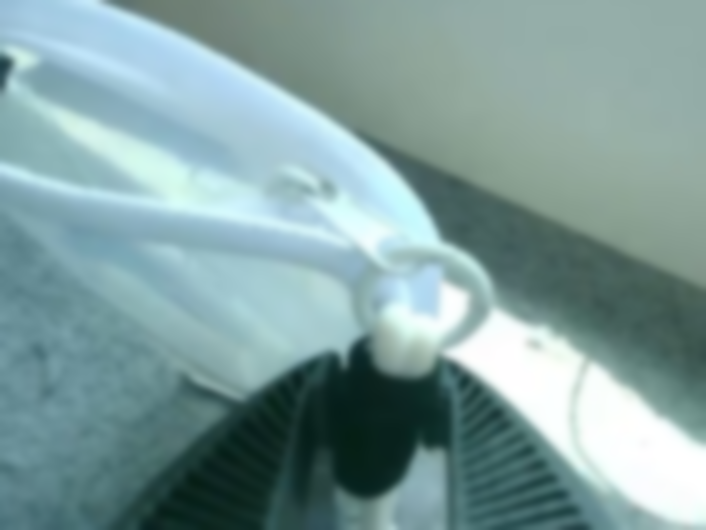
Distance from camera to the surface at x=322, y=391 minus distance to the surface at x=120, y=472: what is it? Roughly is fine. Around -15 centimeters.
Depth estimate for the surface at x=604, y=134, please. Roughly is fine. Around 39 centimeters.
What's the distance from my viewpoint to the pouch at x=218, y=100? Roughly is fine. Around 12 centimeters.
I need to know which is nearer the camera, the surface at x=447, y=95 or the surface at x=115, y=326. The surface at x=115, y=326.
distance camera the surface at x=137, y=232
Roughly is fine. Around 11 centimeters.
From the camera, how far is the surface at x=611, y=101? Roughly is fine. Around 38 centimeters.
